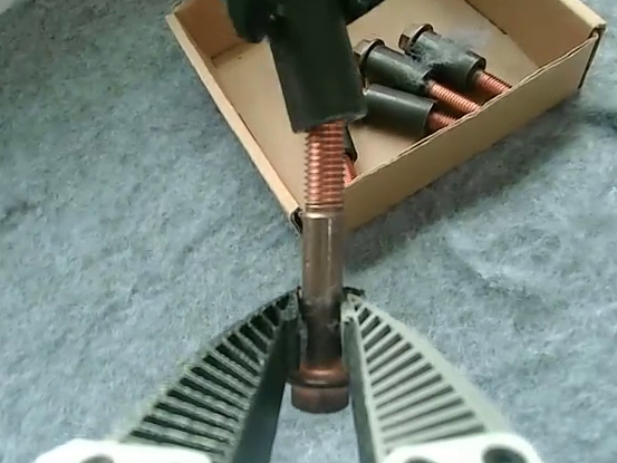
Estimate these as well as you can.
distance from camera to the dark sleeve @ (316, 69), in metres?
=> Looks like 0.119 metres.
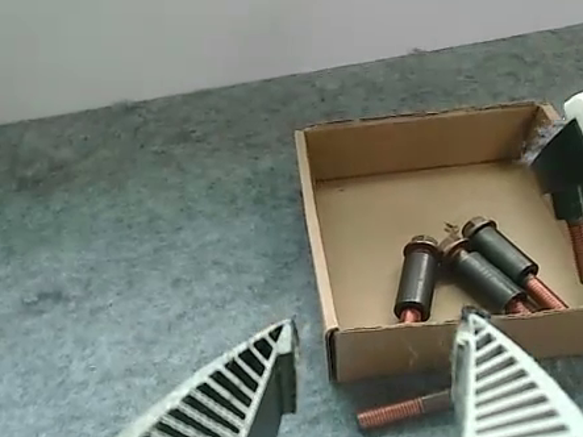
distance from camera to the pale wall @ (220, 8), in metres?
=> Looks like 0.454 metres.
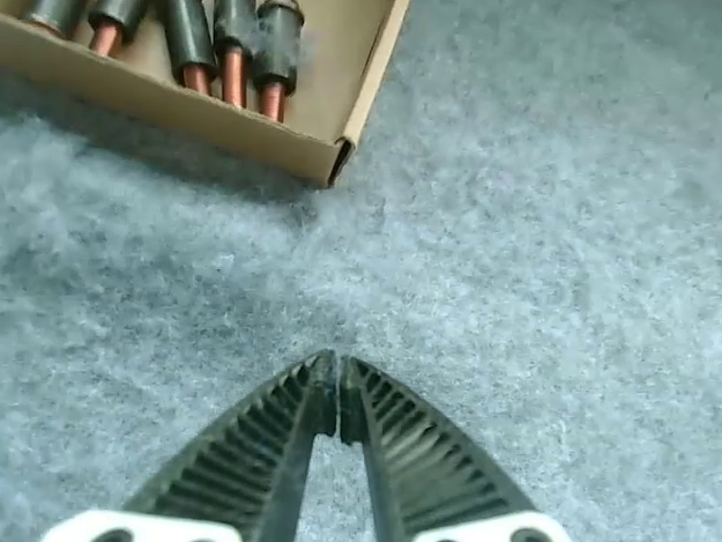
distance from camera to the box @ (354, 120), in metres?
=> Looks like 0.182 metres.
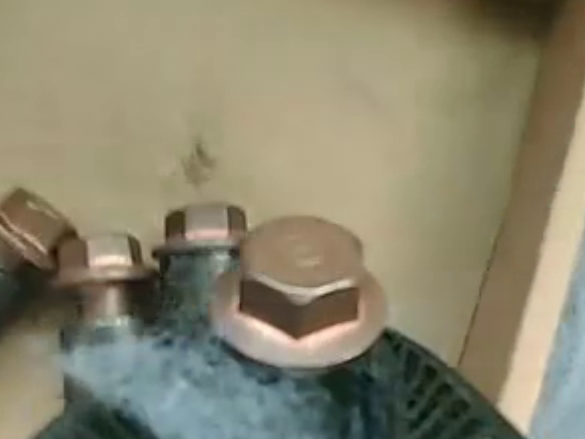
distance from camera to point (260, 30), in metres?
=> Looks like 0.204 metres.
